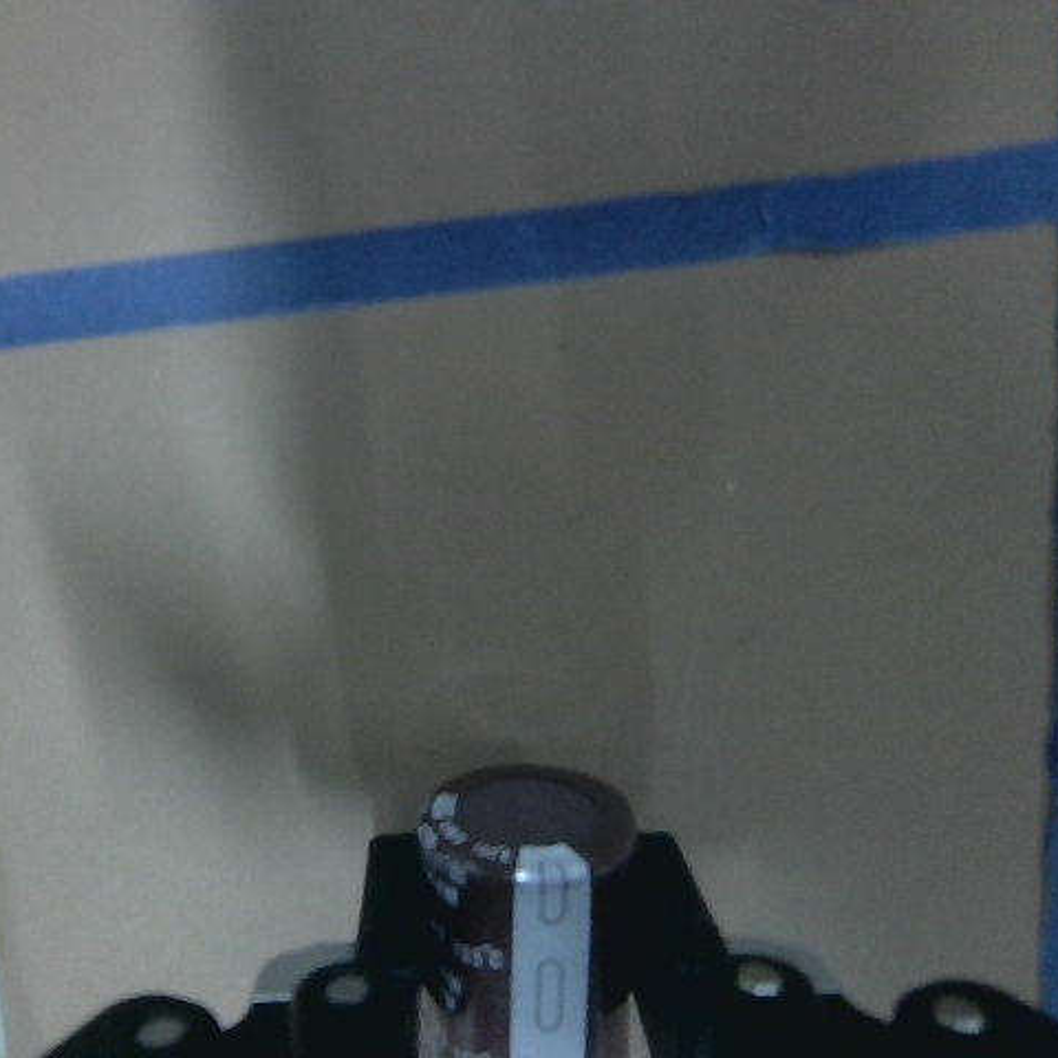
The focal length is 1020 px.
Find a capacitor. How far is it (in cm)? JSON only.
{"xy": [525, 847], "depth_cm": 13.3}
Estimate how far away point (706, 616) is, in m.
0.151
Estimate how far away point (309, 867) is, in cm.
16.4
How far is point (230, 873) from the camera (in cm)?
16.5
